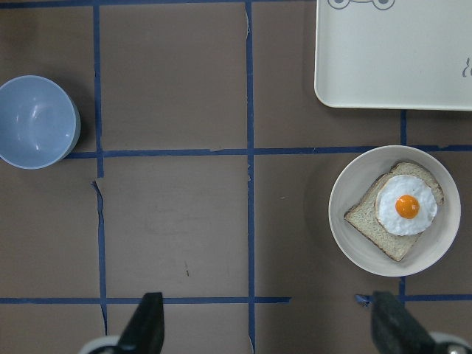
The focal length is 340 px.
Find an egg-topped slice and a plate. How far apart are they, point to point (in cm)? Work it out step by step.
Egg-topped slice: at (405, 203), depth ≈ 50.7 cm
Plate: at (376, 162), depth ≈ 52.7 cm
Gap across the image ≈ 7.1 cm
Depth gap = 52.7 − 50.7 = 2.0 cm
Total distance = √(gap across the image² + depth gap²) = √(7.1² + 2.0²) = 7.4 cm
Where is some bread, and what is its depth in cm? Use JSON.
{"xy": [395, 246], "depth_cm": 51.9}
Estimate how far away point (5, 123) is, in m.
0.52
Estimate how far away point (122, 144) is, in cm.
54.2
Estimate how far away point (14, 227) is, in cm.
54.9
